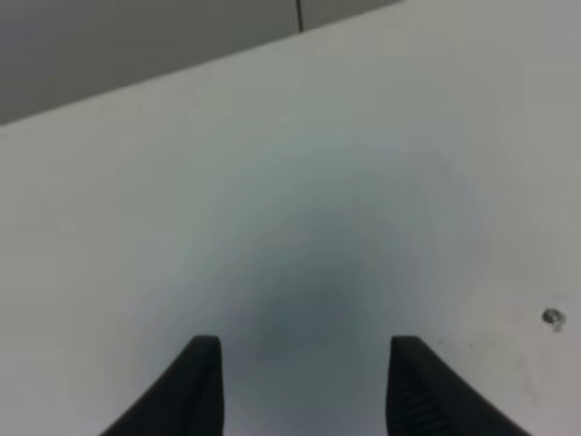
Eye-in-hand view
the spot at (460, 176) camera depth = 29.5 centimeters
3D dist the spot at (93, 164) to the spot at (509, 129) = 23.6 centimeters
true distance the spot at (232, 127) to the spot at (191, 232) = 6.6 centimeters
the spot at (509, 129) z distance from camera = 29.7 centimeters
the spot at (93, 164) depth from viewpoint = 32.9 centimeters
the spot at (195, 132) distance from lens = 32.5 centimeters
